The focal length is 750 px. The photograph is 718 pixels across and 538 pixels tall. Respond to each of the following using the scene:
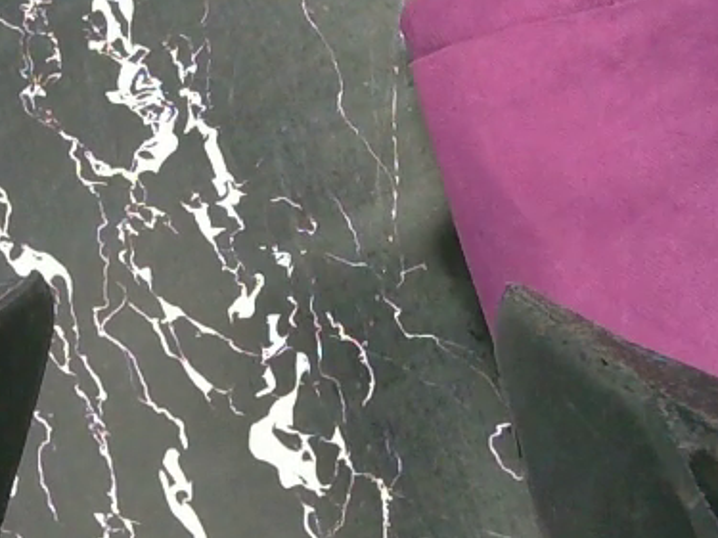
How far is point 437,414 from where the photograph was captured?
1.011 ft

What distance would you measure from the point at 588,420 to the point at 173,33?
0.870ft

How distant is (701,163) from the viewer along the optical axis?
0.732 ft

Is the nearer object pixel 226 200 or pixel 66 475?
pixel 226 200

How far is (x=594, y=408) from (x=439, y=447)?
208mm

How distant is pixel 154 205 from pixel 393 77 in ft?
0.384

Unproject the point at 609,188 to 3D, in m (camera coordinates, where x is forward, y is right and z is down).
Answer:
(0.221, 0.071, -0.023)

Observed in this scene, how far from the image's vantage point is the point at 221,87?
0.313 m

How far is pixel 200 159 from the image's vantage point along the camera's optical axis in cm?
31.7

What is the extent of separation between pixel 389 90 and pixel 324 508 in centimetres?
17.3

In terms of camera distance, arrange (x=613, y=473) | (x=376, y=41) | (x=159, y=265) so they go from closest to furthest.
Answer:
(x=613, y=473), (x=376, y=41), (x=159, y=265)

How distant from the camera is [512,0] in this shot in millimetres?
215

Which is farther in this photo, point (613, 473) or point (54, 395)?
point (54, 395)

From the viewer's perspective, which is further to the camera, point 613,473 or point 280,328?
point 280,328

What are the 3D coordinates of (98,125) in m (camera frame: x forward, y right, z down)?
(0.324, -0.117, -0.064)

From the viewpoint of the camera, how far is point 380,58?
0.301 m

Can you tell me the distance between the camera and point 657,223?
0.224 meters

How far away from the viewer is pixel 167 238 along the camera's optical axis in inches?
12.71

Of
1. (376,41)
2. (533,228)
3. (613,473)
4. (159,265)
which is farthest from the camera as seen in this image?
(159,265)

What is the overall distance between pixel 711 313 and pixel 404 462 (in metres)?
0.135

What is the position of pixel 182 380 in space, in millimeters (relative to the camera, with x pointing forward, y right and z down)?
(326, -77, 48)

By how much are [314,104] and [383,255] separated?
68mm

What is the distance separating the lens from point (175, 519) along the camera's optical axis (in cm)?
33.2
